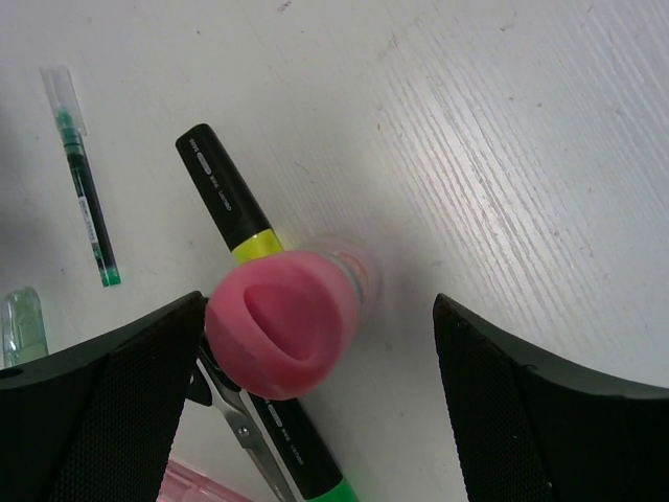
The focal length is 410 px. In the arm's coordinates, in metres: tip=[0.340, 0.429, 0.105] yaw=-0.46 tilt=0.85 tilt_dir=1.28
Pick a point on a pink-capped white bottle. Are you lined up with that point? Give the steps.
Pink-capped white bottle: pixel (287, 322)
Where the gripper would land if it went straight down: (317, 302)
Error right in the image ~ 0.001 m
Error up in the image ~ 0.000 m
Image right, in the arm's axes = (cos(yaw), sin(yaw)) = (cos(-0.46), sin(-0.46)) = (0.896, -0.444)
Image up, in the arm's axes = (-sin(yaw), cos(yaw)) = (0.444, 0.896)
Move = error right * image right + error up * image up = 0.001 * (0.896, -0.444) + 0.000 * (0.444, 0.896) = (0.001, 0.000) m
Goal = tip + move = (0.340, 0.429) + (0.001, 0.000) = (0.341, 0.429) m
Distance to move = sqrt(0.001**2 + 0.000**2) = 0.001 m
Lined up (within 0.02 m)? 0.001 < 0.02, so yes
